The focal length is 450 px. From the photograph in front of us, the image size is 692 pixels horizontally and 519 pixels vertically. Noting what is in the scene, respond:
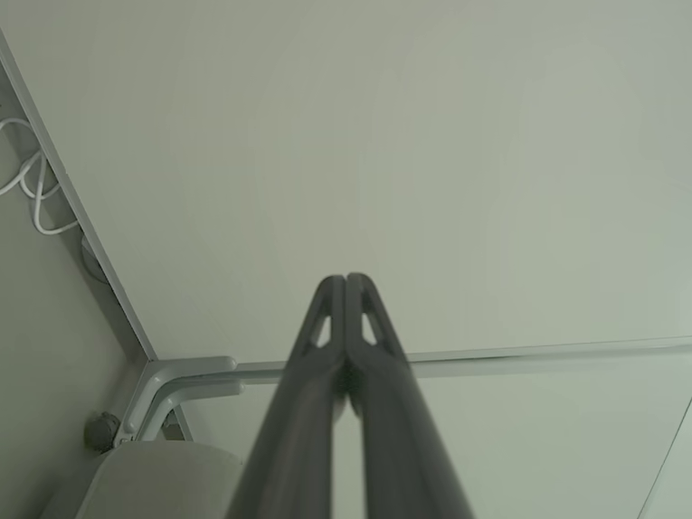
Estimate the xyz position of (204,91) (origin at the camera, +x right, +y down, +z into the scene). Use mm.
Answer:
(-197, -236, 621)

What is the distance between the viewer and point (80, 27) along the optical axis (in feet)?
1.887

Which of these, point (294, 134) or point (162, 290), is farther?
point (162, 290)

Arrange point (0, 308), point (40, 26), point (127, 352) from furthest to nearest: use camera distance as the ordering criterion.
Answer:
point (127, 352), point (0, 308), point (40, 26)

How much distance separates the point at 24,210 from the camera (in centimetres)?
70.9

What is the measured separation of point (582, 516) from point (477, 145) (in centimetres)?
118.1

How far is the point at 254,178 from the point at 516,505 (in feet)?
3.738

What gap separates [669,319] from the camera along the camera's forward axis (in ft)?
2.770

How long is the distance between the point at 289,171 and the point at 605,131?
47.7 centimetres

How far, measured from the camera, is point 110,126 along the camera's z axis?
0.651m

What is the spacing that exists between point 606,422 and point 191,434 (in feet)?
3.256

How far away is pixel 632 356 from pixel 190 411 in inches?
38.73

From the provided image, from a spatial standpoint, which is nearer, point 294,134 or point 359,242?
point 294,134

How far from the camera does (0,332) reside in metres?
0.642

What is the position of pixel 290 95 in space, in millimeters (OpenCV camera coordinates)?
(-77, -232, 623)

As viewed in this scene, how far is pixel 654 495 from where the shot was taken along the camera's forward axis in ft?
3.827

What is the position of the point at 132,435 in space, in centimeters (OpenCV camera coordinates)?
(-40.8, 33.8, 85.0)

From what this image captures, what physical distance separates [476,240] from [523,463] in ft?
2.239

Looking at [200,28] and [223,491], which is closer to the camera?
[200,28]

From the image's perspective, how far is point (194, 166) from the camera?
68.7cm

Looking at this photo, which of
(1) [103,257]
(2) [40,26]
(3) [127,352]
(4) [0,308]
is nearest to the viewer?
(2) [40,26]

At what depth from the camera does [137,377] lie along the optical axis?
3.287 ft

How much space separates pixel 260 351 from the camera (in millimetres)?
924
